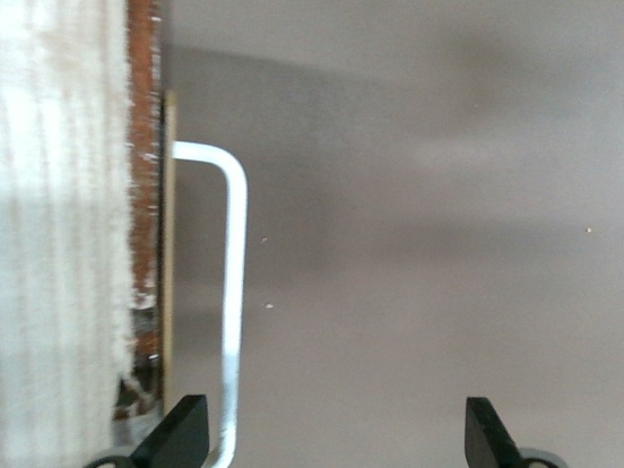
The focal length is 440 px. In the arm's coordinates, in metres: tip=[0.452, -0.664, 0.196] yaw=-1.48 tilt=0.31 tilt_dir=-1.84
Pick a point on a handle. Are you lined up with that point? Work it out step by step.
Handle: pixel (219, 457)
Where the gripper would land: (279, 287)
Gap right in the image ≈ -0.059 m
Gap up in the image ≈ -0.145 m
Image right, in the arm's axes = (cos(yaw), sin(yaw)) = (cos(-1.48), sin(-1.48)) = (0.091, -0.996)
Image up, in the arm's axes = (-sin(yaw), cos(yaw)) = (0.996, 0.091)
Move = gap right × image right + gap up × image up = -0.059 × (0.091, -0.996) + (-0.145) × (0.996, 0.091) = (-0.150, 0.046) m
Goal = tip + move = (0.452, -0.664) + (-0.150, 0.046) = (0.302, -0.618) m
Length of the move = √((-0.150)² + 0.046²) = 0.157 m
Lined up (within 0.02 m)? 0.157 ≥ 0.02, so no
